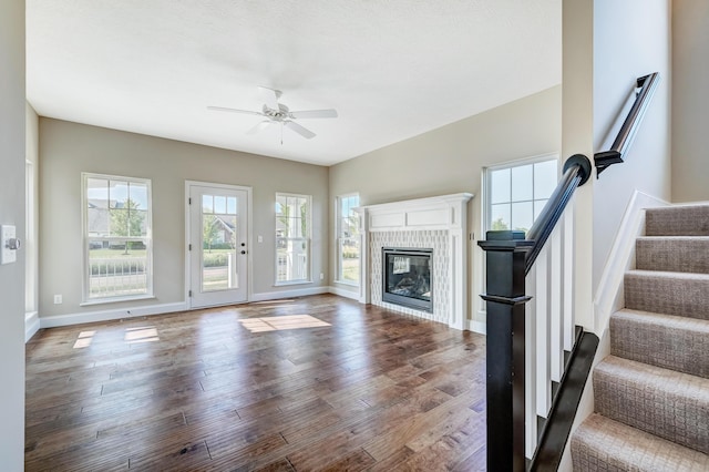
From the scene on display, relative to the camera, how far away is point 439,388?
2445 millimetres

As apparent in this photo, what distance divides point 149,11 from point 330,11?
1.26m

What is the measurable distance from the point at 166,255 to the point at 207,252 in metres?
0.60

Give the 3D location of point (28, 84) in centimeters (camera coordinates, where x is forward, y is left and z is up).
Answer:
(325, 333, 154)

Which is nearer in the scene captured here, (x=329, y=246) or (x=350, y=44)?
(x=350, y=44)

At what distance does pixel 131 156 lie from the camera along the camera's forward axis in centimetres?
471

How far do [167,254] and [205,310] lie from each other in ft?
3.48

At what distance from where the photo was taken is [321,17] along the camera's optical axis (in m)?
2.26

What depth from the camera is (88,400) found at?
229 centimetres

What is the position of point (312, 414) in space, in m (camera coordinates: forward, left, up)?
(2.09, 0.27, -1.17)

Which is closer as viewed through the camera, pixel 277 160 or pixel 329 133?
pixel 329 133

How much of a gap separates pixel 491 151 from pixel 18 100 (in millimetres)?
3971

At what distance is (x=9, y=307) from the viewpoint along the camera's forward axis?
3.53 ft

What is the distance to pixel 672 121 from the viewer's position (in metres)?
2.60

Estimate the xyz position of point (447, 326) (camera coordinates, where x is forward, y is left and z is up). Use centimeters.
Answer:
(419, -122, -119)

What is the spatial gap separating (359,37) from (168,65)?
176 cm

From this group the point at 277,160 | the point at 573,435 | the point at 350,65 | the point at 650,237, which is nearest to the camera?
the point at 573,435

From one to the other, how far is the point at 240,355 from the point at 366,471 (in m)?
1.96

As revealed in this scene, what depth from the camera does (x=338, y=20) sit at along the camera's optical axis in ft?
7.52

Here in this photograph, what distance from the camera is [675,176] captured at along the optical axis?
260 centimetres

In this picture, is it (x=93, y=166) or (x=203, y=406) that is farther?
(x=93, y=166)

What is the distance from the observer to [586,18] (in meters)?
1.46

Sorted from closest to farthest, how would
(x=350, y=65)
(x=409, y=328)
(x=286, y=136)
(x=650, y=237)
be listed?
(x=650, y=237), (x=350, y=65), (x=409, y=328), (x=286, y=136)
